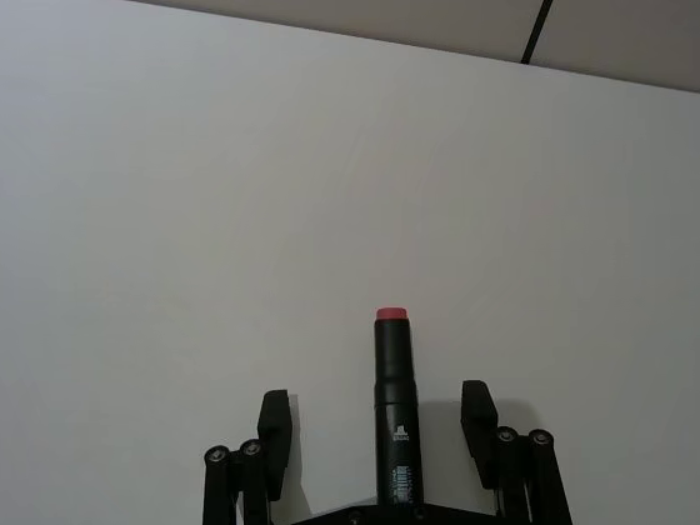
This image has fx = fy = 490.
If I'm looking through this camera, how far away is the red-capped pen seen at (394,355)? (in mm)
182 millimetres
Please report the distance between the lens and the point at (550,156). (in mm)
250 millimetres
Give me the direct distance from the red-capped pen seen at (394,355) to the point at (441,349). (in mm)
38 millimetres
